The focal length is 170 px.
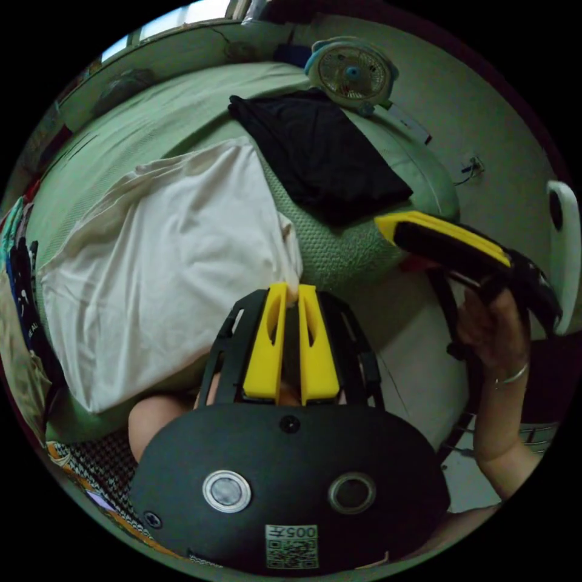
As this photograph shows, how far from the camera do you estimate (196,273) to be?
0.22 metres

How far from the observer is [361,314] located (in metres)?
0.95

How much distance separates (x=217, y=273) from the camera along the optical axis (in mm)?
229

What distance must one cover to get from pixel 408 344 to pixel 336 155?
47.02 inches

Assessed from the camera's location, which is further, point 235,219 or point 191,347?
point 235,219

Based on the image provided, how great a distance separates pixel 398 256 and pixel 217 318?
1.395ft

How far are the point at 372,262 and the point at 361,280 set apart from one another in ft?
0.15

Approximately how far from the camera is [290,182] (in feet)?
0.87

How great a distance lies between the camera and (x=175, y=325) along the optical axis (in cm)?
20.7

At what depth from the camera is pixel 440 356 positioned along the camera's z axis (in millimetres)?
1086

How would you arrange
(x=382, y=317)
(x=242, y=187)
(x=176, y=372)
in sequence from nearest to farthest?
(x=176, y=372), (x=242, y=187), (x=382, y=317)

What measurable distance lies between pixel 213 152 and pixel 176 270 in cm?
25.6

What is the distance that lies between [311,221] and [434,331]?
1450 mm

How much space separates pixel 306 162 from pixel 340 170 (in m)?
0.07

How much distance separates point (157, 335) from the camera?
0.20 meters

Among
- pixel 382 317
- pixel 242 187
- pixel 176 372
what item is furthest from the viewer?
pixel 382 317

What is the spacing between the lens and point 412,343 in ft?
3.33

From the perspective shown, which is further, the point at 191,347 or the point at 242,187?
the point at 242,187

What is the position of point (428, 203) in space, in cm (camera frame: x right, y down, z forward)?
(43.8, -30.0, 39.8)

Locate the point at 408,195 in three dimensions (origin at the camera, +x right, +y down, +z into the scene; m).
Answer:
(0.311, -0.272, 0.350)

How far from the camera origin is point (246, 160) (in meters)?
0.26

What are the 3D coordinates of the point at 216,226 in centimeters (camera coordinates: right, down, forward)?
(-12.2, -10.9, 23.8)

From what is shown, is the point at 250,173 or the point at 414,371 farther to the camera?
the point at 414,371
